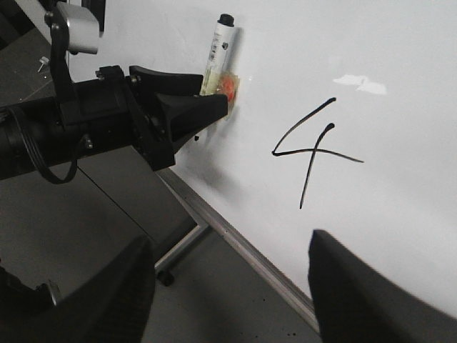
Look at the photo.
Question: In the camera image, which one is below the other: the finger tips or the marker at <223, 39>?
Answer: The finger tips

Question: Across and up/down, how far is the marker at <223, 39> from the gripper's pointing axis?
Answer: Left 0.5 centimetres / up 6.5 centimetres

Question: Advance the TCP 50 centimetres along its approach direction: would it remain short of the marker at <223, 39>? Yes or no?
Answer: No

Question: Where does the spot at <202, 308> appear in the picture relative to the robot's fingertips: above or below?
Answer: Below

